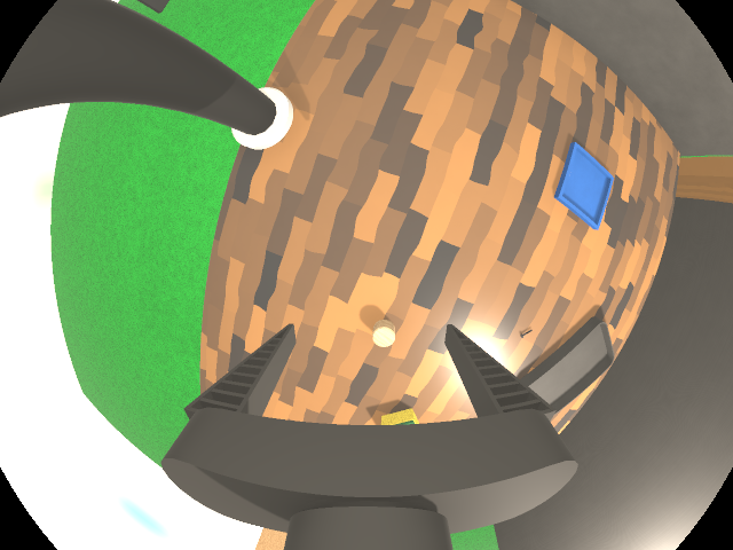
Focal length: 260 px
**Question:** If the hand keeps moving straight where it points, how far until the fingertips are level with the cylinder?
**Answer:** around 14 centimetres

**Question:** the surface at column 428, row 248 relative to the jaws, all three axes please
**Answer:** 7 centimetres right / 3 centimetres up / 16 centimetres forward

**Question:** From the fingertips, how far forward (along the gripper axis) is the tray near column 584, row 186?
**Answer:** around 14 centimetres

**Question:** The gripper should point straight at the tray near column 584, row 186. How far must it move in each in-plane direction?
**Answer:** 32 centimetres right / 14 centimetres up

**Question:** to get to the tray near column 573, row 366, which way does the gripper go and how far on each axis
**Answer:** 37 centimetres right / 16 centimetres down / 13 centimetres forward

**Question:** Is my end effector aligned on the cylinder inside 5 centimetres?
**Answer:** no

